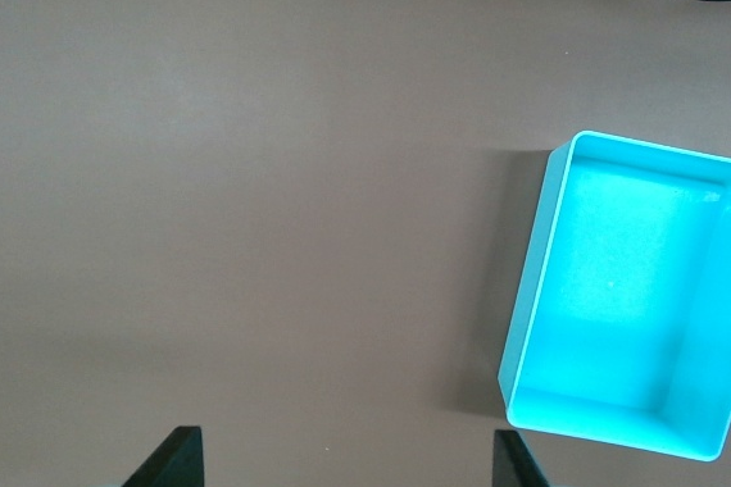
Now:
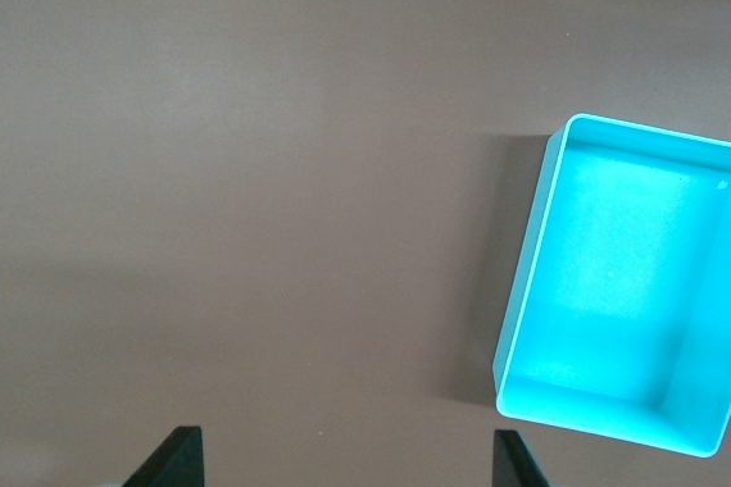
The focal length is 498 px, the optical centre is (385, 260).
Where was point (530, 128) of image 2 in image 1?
[532, 144]
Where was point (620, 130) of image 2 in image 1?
[622, 146]
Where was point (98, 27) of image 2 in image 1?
[99, 44]
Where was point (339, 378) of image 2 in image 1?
[346, 393]
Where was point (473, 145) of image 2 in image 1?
[477, 160]
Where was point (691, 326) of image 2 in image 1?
[689, 333]
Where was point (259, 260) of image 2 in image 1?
[265, 276]
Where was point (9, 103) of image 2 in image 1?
[7, 120]
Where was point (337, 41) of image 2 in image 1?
[342, 59]
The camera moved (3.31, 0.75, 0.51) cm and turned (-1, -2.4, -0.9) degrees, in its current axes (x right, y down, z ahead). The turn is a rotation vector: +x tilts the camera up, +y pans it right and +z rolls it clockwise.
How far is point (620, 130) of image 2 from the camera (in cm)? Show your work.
Match in image 1: (622, 146)
Lens distortion: small
Corrected for the turn = (622, 146) rotated by (1, 2.4, 0.9) degrees = (651, 138)
Shift in x = 651 - 620 = 31 px
Pixels from centre = 651 - 385 = 266 px
Depth = (focal length * move right - pixels from centre * move ahead) / shift = (498 * 3.31 - 266 * 0.51) / 31 = (1648.38 - 135.66) / 31 = 1512.72 / 31 = 48.8 cm
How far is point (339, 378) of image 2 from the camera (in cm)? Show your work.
Match in image 1: (346, 393)
Lens distortion: small
Corrected for the turn = (346, 393) rotated by (1, 2.4, 0.9) degrees = (365, 383)
Shift in x = 365 - 339 = 26 px
Pixels from centre = 365 - 385 = -20 px
Depth = (focal length * move right - pixels from centre * move ahead) / shift = (498 * 3.31 - (-20) * 0.51) / 26 = (1648.38 - (-10.2)) / 26 = 1658.58 / 26 = 63.8 cm
